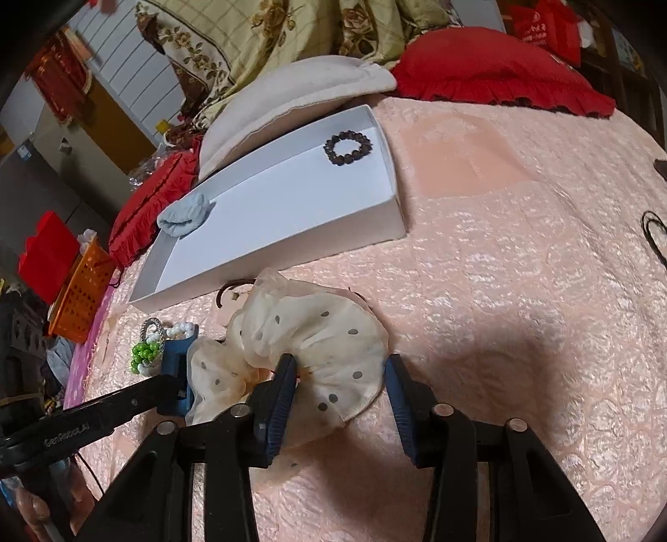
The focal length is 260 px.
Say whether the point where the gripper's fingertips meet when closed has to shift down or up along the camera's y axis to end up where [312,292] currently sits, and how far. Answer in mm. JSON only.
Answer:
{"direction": "up", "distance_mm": 39}

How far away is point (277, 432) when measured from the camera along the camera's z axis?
79 millimetres

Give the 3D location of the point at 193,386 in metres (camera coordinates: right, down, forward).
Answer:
(-0.081, 0.052, 0.124)

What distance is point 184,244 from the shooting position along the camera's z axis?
1.045ft

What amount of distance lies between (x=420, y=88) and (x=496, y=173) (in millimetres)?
232

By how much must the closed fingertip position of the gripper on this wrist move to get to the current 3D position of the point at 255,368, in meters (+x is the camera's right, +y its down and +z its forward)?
(-0.046, 0.004, 0.006)

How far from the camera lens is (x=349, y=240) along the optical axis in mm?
169

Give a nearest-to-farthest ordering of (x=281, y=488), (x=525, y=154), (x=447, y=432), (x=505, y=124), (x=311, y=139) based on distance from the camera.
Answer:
(x=447, y=432) → (x=281, y=488) → (x=525, y=154) → (x=505, y=124) → (x=311, y=139)

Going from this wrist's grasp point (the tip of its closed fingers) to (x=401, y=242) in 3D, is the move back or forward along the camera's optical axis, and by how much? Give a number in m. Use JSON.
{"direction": "forward", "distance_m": 0.034}

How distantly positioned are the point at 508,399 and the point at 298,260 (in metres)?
0.160

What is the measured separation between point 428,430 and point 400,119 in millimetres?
309

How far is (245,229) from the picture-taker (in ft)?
0.832

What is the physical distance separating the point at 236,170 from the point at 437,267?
1.052 ft

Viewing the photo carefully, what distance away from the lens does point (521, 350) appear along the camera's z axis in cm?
9.9

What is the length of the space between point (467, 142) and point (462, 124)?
39 millimetres

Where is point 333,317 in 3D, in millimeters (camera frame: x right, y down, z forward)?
(-1, 10, 122)

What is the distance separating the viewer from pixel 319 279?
6.92 inches

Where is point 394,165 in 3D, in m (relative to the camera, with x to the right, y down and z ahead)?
(0.054, -0.120, 0.210)

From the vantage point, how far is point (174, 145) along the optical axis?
715 mm

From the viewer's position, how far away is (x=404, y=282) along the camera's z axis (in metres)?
0.148

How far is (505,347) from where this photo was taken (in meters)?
0.104

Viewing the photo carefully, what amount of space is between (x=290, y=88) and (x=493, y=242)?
36.8 centimetres

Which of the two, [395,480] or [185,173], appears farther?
[185,173]

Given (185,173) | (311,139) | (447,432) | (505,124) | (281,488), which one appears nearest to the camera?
(447,432)

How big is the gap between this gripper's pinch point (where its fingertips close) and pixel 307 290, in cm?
4.2

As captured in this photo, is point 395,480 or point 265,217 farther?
point 265,217

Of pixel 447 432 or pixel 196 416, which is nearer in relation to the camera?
pixel 447 432
